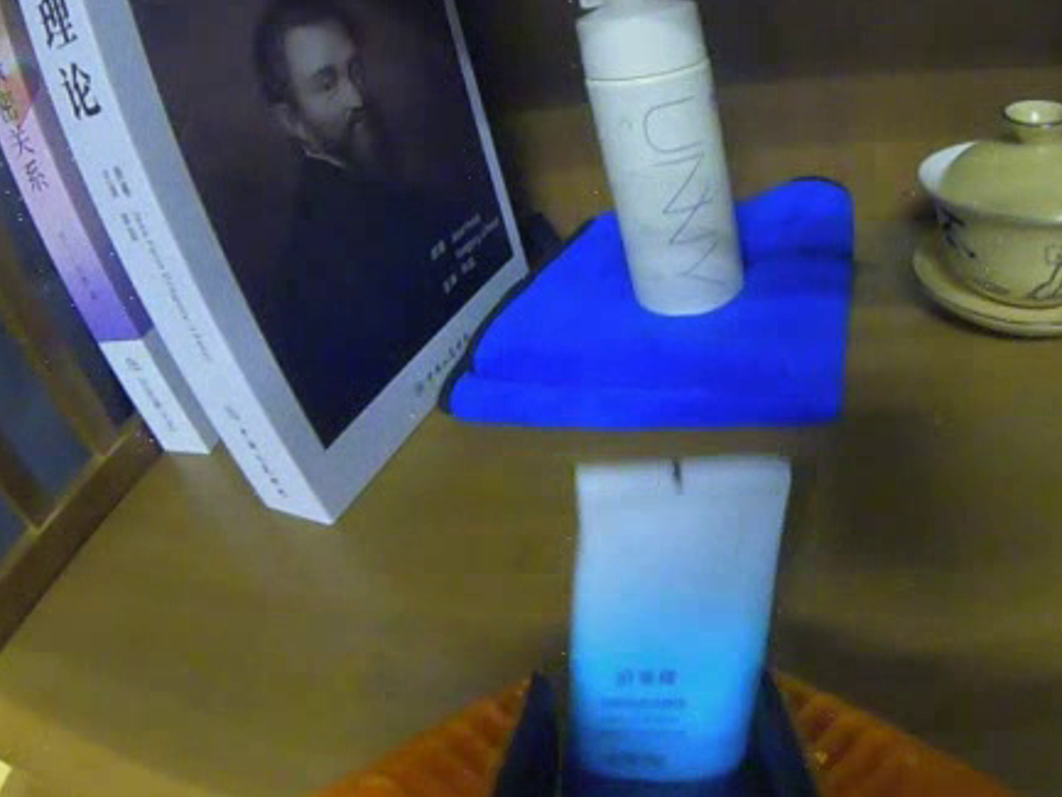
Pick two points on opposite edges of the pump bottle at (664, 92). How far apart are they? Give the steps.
Real span ~ 4.2 cm
Opposite edges: (589, 107), (712, 83)
Span in pixels = sqrt((712 - 589)**2 + (107 - 83)**2) = 125 px
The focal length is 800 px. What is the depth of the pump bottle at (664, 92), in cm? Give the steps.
Depth = focal length * real span / span in pixels = 800 * 4.2 / 125 = 26.9 cm
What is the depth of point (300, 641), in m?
0.203
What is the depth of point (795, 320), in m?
0.272
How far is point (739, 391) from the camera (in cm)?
25.4
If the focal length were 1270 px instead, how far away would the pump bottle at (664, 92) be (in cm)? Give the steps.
Depth = focal length * real span / span in pixels = 1270 * 4.2 / 125 = 42.7 cm
